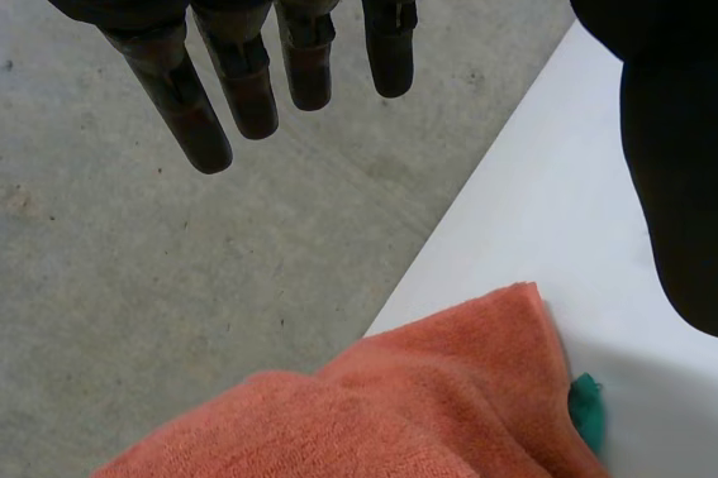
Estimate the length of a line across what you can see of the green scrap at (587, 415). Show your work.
Real size ≈ 1.9 cm
Edge pixels: (571, 418), (606, 413)
Apparent size = √((606 − 571)² + (418 − 413)²) = 35 px
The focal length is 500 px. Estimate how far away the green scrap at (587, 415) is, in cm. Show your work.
Distance = focal length × real size ÷ apparent size = 500 × 1.9 ÷ 35 = 27.1 cm
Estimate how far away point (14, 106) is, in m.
0.52
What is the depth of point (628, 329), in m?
0.28
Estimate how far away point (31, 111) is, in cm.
52.3
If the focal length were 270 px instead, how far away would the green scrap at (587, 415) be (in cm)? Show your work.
Distance = focal length × real size ÷ apparent size = 270 × 1.9 ÷ 35 = 14.7 cm
